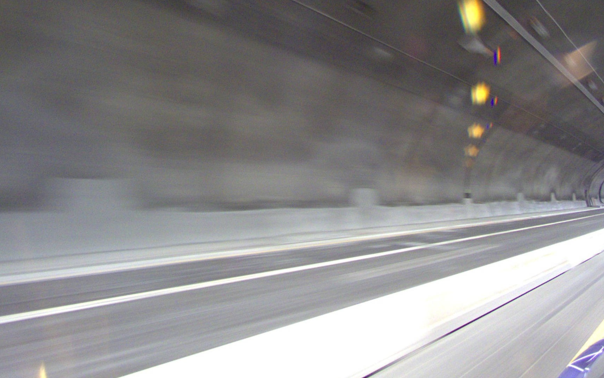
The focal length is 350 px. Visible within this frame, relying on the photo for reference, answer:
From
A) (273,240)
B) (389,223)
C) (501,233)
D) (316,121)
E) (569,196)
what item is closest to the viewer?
(273,240)

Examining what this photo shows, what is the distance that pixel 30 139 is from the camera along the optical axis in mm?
7329

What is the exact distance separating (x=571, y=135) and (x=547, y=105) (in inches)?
394

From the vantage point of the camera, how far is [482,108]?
17.7 m

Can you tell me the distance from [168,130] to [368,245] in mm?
6266

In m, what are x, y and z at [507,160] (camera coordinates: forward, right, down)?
(23.96, 14.08, -1.84)

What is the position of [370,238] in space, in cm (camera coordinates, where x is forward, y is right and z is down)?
(1175, 230, 162)

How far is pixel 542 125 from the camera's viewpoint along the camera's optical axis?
23104 mm

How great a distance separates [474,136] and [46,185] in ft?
63.8

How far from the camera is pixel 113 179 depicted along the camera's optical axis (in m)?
8.39

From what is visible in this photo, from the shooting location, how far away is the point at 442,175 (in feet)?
61.8

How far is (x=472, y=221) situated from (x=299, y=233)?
1120 cm

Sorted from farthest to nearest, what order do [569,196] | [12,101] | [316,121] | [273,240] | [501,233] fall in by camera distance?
[569,196]
[501,233]
[316,121]
[273,240]
[12,101]

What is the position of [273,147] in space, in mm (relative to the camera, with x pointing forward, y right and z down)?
(11359, -918, -1310)

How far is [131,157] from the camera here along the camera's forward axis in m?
8.64

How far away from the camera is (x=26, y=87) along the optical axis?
7.08m

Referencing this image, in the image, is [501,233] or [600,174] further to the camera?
[600,174]

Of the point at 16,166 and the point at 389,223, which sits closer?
the point at 16,166

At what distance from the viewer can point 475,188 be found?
71.1 ft

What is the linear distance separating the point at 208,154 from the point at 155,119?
172 centimetres

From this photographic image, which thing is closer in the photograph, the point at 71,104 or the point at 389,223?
the point at 71,104

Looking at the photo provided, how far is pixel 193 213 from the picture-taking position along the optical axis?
9.57 meters

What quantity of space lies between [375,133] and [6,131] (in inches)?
457
